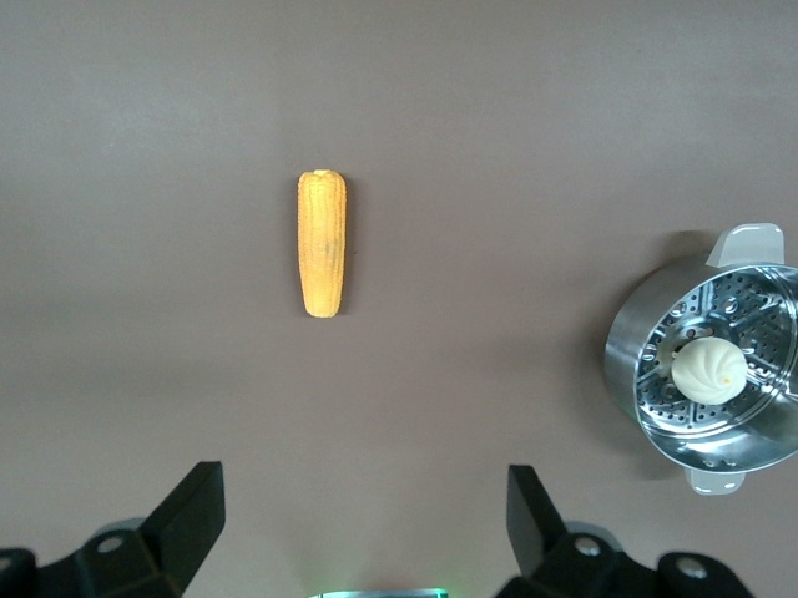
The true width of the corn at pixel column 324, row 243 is 5.0 cm.
